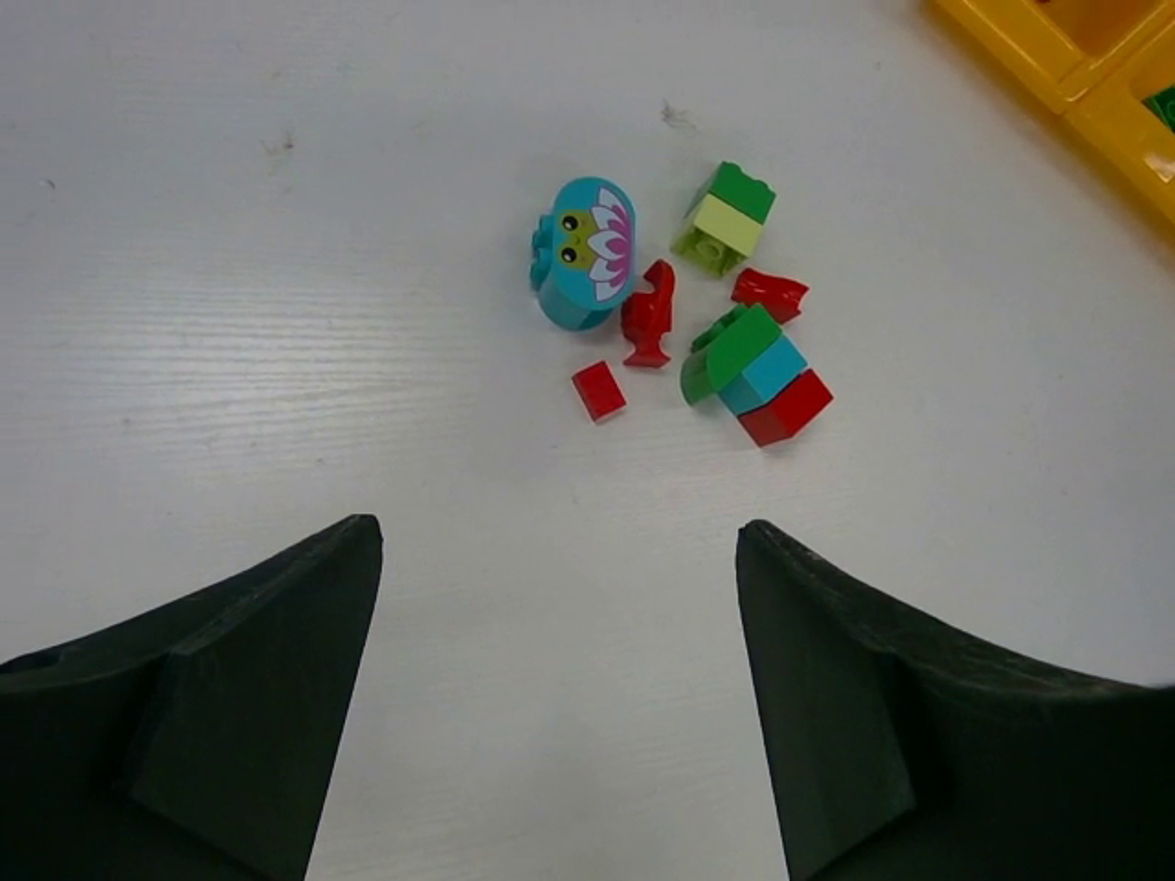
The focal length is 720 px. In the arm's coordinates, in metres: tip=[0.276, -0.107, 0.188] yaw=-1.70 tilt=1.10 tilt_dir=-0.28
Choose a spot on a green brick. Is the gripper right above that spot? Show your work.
Green brick: at (744, 331)
Spot straight below the gripper: (456, 564)
Error right in the image ≈ 0.122 m
Error up in the image ≈ 0.107 m
Image right, in the arm's axes = (cos(yaw), sin(yaw)) = (cos(-1.70), sin(-1.70)) = (-0.129, -0.992)
Image up, in the arm's axes = (-sin(yaw), cos(yaw)) = (0.992, -0.129)
Move = error right × image right + error up × image up = 0.122 × (-0.129, -0.992) + 0.107 × (0.992, -0.129) = (0.090, -0.135) m
Goal = tip + move = (0.276, -0.107) + (0.090, -0.135) = (0.366, -0.242) m
Distance to move = √(0.090² + (-0.135)²) = 0.162 m
Lined up (within 0.02 m)? 0.162 ≥ 0.02, so no
